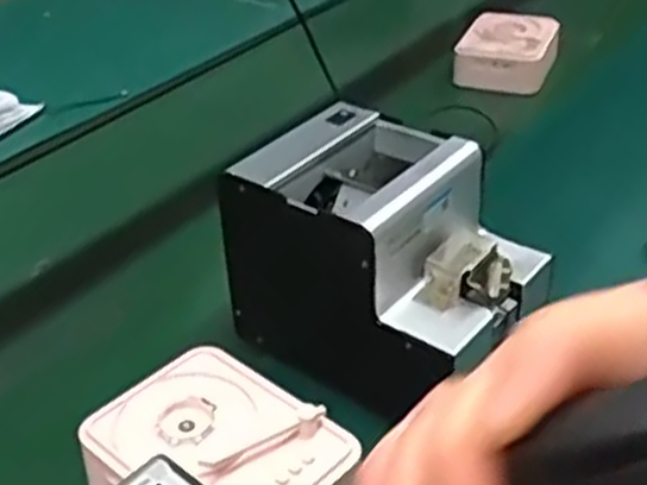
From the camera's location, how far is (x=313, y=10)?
4.506ft

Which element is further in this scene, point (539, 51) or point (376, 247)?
point (539, 51)

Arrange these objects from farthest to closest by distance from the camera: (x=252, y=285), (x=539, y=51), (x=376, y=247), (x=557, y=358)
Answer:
(x=539, y=51) > (x=252, y=285) > (x=376, y=247) > (x=557, y=358)

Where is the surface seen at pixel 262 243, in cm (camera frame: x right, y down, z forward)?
(-4.0, 0.0, 58.0)

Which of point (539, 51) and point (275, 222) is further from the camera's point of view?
point (539, 51)

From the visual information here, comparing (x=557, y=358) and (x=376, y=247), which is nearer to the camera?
(x=557, y=358)

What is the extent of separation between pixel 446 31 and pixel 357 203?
42.19 inches

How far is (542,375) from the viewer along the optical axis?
17.6 cm

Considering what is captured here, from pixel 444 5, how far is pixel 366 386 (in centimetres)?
110.5

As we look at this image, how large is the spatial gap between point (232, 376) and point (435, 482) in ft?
1.037

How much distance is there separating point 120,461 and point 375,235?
0.620ft

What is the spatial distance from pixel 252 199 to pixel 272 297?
0.073m

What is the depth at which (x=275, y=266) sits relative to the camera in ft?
1.907

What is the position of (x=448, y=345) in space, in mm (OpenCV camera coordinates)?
(73, 60, 525)

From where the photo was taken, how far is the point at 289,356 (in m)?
0.618

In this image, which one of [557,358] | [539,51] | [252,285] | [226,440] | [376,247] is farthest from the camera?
[539,51]

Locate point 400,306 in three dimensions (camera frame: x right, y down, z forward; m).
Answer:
(0.047, 0.039, 0.549)

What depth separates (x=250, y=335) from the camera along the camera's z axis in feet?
2.092

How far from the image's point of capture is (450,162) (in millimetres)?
568

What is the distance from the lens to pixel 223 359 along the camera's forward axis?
0.502 metres

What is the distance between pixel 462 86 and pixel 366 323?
1.769 ft

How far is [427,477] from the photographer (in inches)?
7.41

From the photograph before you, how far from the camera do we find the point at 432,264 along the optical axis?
55.9 centimetres
